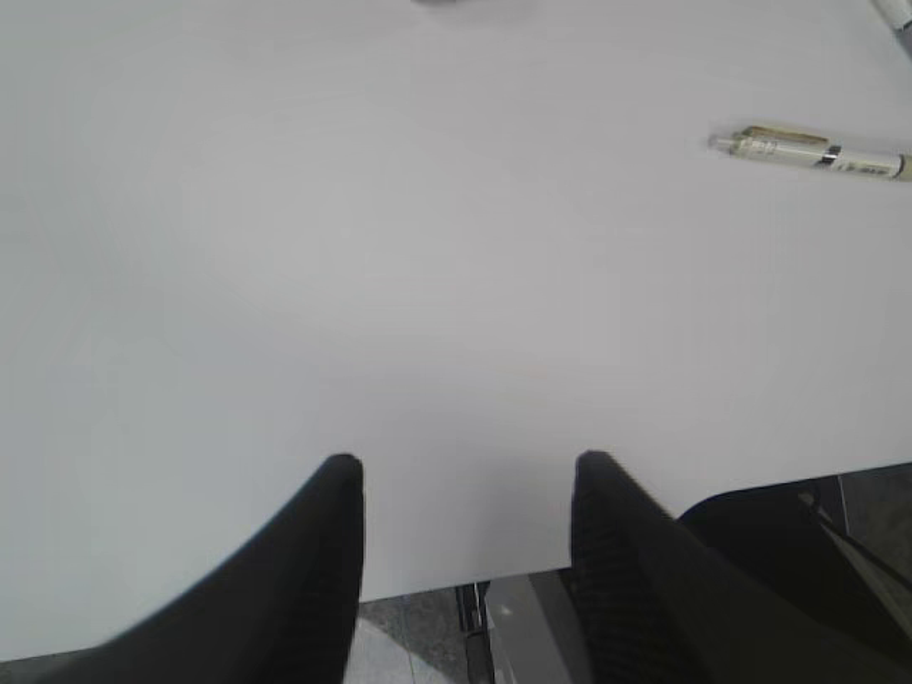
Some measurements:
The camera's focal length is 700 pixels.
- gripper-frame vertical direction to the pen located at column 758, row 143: up
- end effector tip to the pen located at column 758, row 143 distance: 29 cm
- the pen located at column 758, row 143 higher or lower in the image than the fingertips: higher
